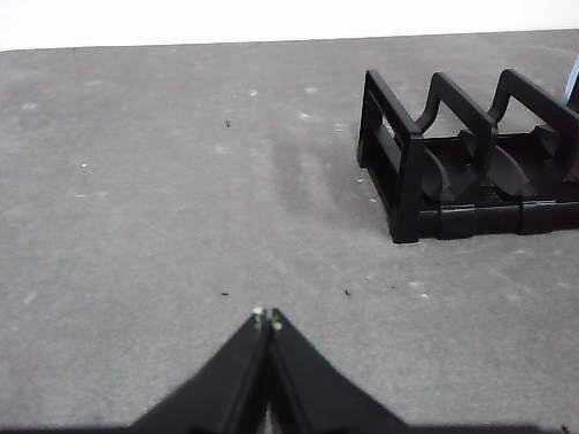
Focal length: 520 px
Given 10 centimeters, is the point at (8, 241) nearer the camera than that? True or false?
false
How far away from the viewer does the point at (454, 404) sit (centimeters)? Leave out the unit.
25
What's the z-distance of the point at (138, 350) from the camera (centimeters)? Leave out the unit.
27
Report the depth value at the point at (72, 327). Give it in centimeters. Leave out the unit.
29
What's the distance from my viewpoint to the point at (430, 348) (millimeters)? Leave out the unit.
279
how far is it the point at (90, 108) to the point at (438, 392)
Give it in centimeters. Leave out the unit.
46
